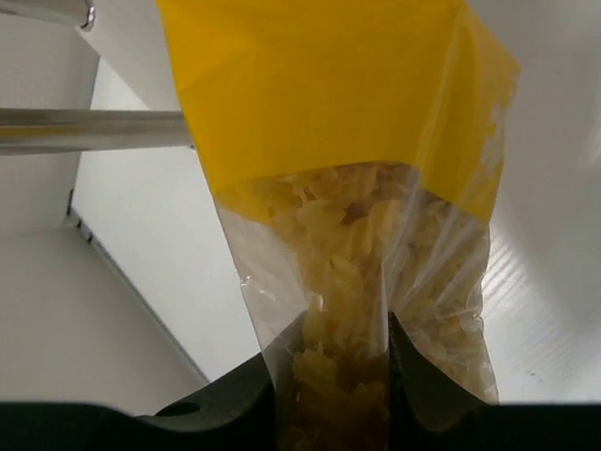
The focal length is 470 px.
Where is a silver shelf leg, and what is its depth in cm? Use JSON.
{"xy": [17, 131], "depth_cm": 24.3}
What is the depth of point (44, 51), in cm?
47.5
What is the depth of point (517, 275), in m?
0.307
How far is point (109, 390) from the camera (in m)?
0.537
